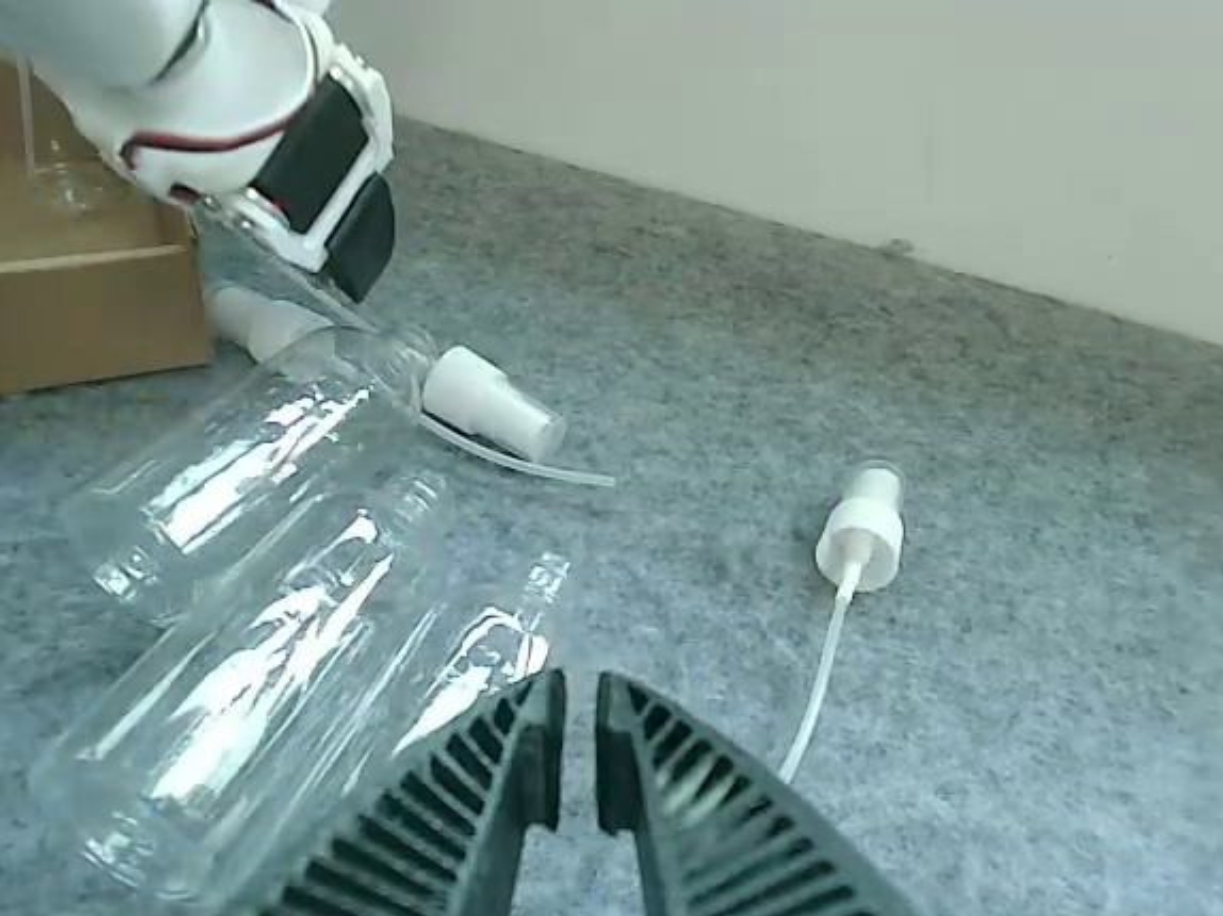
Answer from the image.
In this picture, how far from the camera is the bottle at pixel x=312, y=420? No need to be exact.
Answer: Around 280 millimeters.
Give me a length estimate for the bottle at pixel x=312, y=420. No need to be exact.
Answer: Roughly 113 millimeters.
